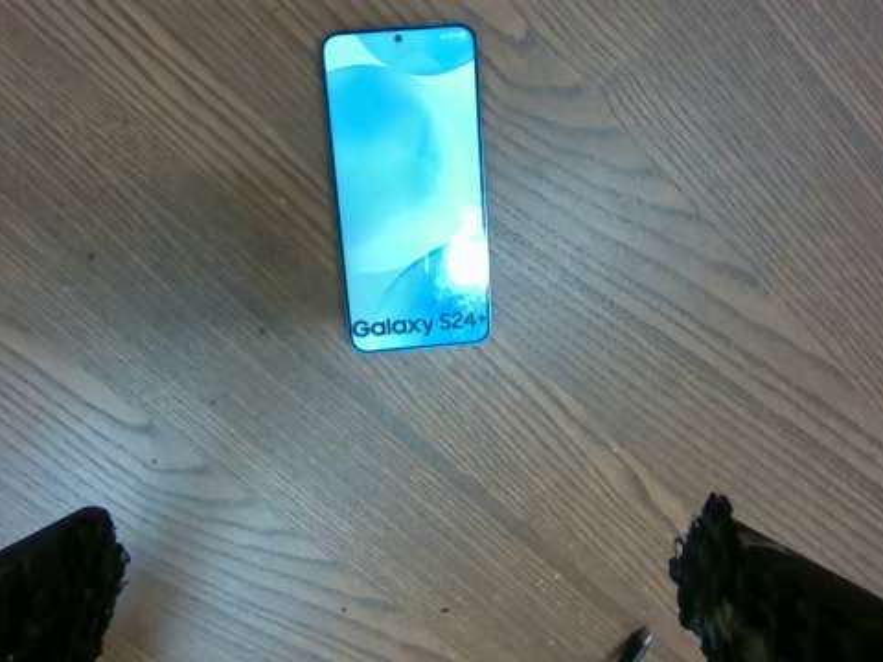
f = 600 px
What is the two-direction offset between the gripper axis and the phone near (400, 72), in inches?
0.2in left, 2.3in up
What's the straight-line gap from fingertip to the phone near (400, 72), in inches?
9.7in
